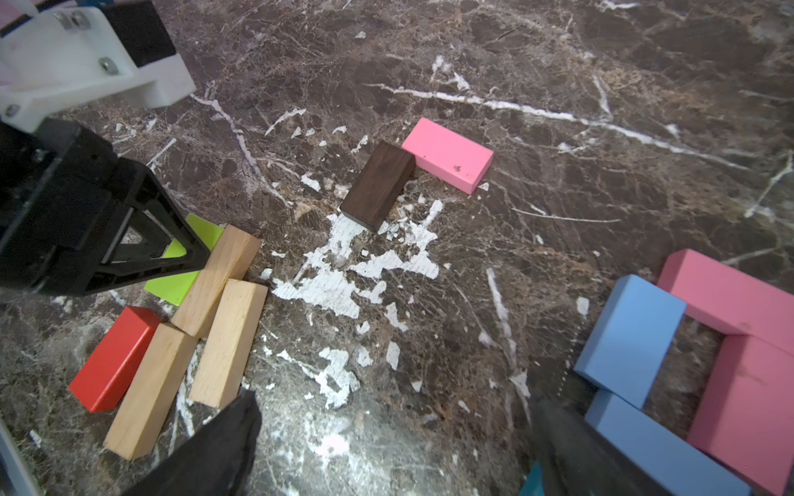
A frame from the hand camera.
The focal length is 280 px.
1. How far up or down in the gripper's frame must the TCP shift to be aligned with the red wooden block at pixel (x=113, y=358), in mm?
down 63
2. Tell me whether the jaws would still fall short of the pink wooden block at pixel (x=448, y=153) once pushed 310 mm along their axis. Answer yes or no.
No
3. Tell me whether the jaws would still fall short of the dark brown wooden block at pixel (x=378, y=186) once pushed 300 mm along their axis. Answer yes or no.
No
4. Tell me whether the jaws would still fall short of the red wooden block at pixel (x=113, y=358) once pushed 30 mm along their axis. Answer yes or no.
Yes
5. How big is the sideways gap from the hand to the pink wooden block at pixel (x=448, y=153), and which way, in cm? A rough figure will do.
right 4
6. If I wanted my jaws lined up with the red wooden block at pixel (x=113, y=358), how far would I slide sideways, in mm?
left 198
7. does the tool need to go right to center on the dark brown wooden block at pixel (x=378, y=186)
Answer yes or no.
No
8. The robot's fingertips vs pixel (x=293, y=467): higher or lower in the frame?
Higher
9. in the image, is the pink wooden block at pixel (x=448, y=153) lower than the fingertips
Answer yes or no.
No
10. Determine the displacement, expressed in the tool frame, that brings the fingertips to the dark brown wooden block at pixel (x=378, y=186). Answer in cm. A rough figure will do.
left 1, then up 4, then forward 13
